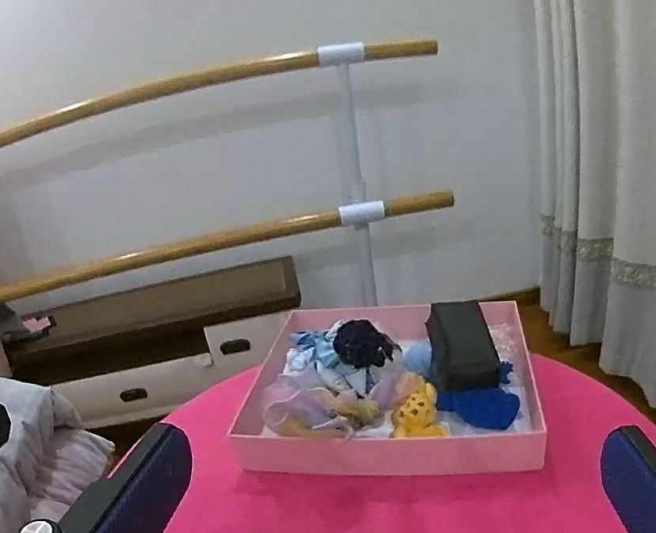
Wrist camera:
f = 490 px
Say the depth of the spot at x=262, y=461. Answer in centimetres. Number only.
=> 43.0
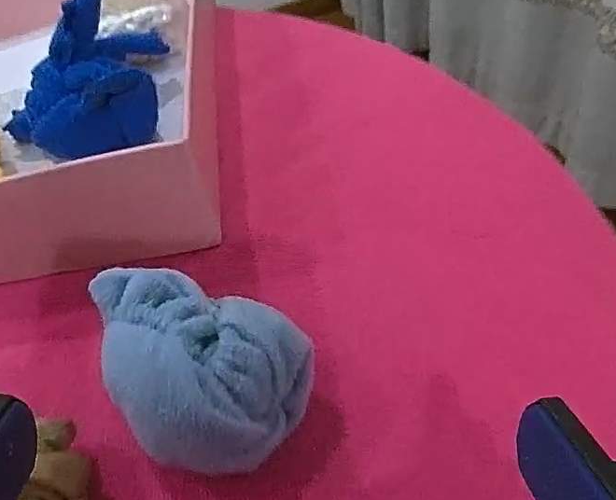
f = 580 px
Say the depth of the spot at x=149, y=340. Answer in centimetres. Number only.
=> 13.4
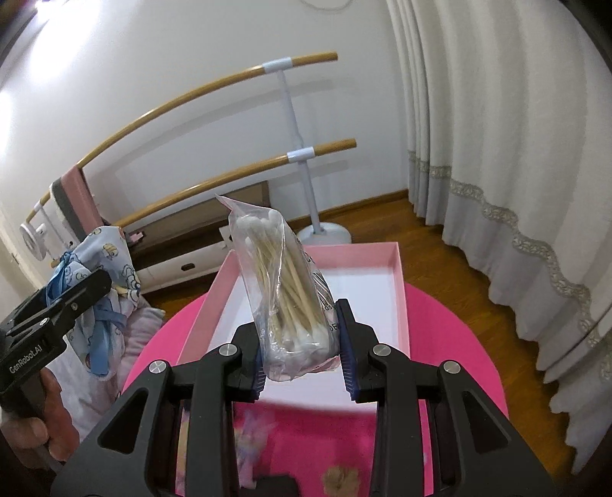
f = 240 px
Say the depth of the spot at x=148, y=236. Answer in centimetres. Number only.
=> 132.0
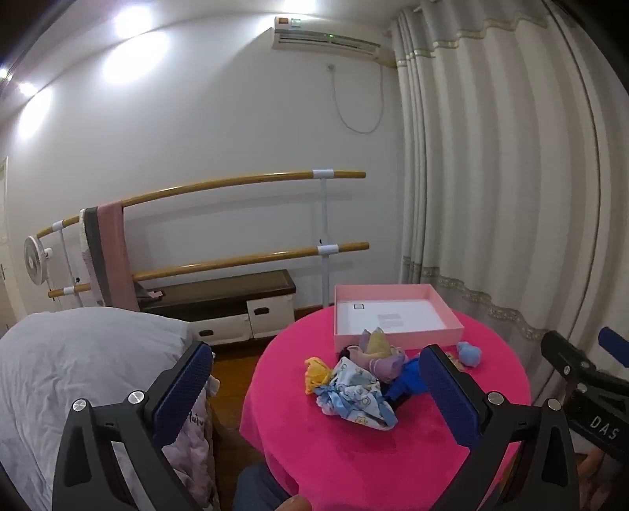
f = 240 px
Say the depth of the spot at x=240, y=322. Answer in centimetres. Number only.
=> 165.4
